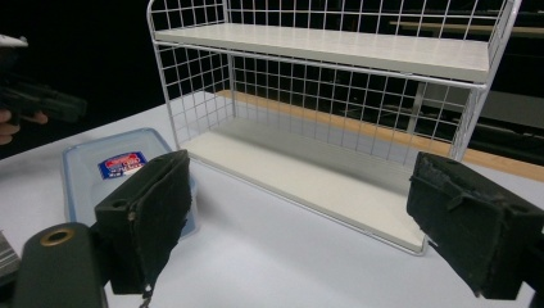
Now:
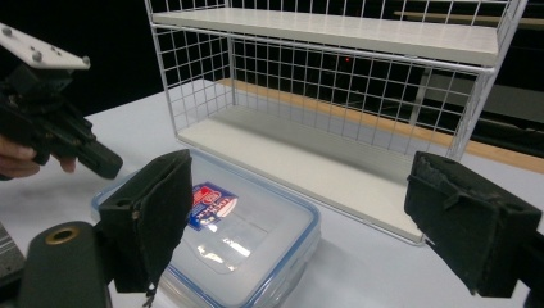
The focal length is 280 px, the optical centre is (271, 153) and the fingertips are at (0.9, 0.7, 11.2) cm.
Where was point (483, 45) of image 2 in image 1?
[474, 62]
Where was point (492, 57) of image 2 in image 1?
[483, 74]
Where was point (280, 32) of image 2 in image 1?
[279, 50]
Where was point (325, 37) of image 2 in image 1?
[322, 55]
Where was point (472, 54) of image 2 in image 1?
[465, 71]
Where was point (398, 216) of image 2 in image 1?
[398, 226]
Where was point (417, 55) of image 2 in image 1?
[412, 72]
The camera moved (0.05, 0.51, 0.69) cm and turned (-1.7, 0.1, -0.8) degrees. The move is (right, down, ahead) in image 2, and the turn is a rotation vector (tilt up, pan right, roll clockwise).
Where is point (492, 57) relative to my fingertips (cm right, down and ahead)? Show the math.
Same point in image 1: (483, 74)
Lens distortion: small
With the camera's turn undone = (483, 74) rotated by (1.7, -0.1, 0.8) degrees = (485, 68)
Parallax in y = 68 - 57 = 11 px
Pixels from centre = 68 - 153 = -85 px
Depth = (focal length · move down - pixels from centre · move ahead) / parallax = (280 · 0.51 - (-85) · 0.69) / 11 = (142.8 - (-58.65)) / 11 = 201.45 / 11 = 18.3 cm
Right of the camera ≈ 14.6 cm
Down from the camera ≈ -6.4 cm
Offset = (right, down, depth) - fingertips = (14.6, -6.4, 18.3) - (0.9, 0.7, 11.2) = (13.7, -7.1, 7.1) cm
Between the fingers? no
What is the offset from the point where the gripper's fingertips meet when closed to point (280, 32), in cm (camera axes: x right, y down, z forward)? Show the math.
Same point in image 1: (279, 50)
Lens distortion: small
With the camera's turn undone = (279, 50) rotated by (1.7, -0.1, 0.8) degrees = (280, 41)
Parallax in y = 41 - 32 = 9 px, too small to triangulate
Estimated depth ≈ 28.5 cm
Right of the camera = (x - centre x) · depth / focal length = (280 - 271) · 28.5 / 280 = 0.9 cm
Down from the camera = (y - centre y) · depth / focal length = (32 - 153) · 28.5 / 280 = -12.3 cm
Offset = (right, down, depth) - fingertips = (0.9, -12.3, 28.5) - (0.9, 0.7, 11.2) = (0.0, -13.0, 17.3) cm
Between the fingers? no
